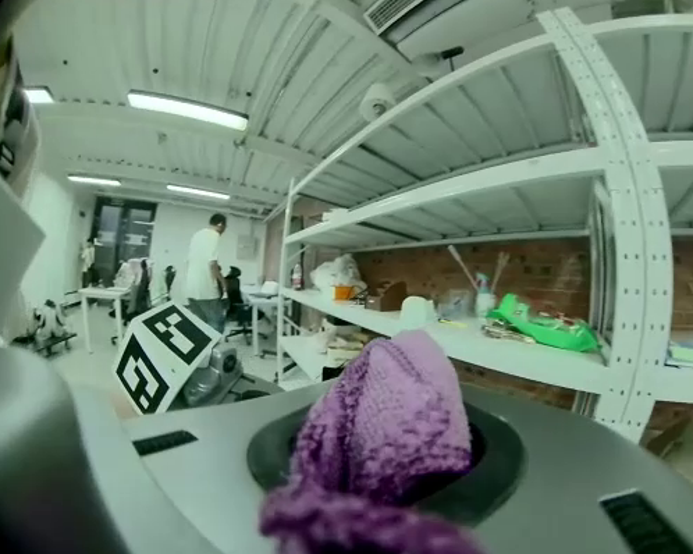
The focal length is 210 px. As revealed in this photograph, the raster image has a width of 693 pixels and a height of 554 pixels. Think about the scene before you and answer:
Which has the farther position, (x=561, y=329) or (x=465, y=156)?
(x=465, y=156)

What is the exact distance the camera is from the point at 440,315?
70.3cm

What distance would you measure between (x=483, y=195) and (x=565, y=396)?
99.4 centimetres

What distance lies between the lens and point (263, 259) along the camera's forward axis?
577.6 centimetres

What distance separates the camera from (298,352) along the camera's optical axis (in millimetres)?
1485

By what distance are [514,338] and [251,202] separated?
569.4cm

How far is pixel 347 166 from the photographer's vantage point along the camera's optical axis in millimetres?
1227

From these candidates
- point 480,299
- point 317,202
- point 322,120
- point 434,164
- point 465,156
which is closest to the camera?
point 480,299

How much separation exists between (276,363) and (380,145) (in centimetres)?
254.8

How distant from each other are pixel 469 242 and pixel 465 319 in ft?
1.97

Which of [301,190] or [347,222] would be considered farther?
[301,190]

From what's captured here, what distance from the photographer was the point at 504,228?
0.81 metres

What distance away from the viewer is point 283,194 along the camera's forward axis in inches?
179.60

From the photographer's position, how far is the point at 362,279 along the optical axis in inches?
75.32

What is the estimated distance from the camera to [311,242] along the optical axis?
1710mm

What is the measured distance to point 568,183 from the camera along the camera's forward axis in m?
0.31

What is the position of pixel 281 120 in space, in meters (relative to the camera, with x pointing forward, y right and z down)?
(2.123, -0.821, -1.794)

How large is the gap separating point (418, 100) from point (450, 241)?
2.438ft

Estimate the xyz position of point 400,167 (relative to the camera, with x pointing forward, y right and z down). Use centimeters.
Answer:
(117.1, 31.1, -67.7)

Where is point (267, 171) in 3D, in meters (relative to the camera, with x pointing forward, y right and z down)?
(3.489, -1.440, -1.828)

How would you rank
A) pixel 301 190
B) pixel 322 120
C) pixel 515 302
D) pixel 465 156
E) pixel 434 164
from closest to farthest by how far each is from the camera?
pixel 515 302 < pixel 465 156 < pixel 434 164 < pixel 301 190 < pixel 322 120

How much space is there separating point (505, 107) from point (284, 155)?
106.29 inches

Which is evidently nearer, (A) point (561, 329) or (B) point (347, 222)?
(A) point (561, 329)
